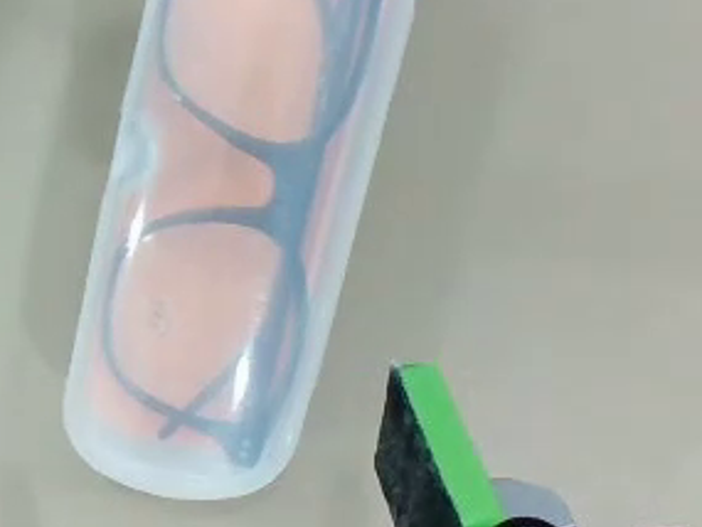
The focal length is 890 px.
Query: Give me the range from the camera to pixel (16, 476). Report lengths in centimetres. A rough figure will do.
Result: It's about 24 centimetres away.
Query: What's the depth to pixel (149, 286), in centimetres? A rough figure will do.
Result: 23 centimetres from the camera.
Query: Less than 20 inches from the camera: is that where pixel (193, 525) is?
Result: yes
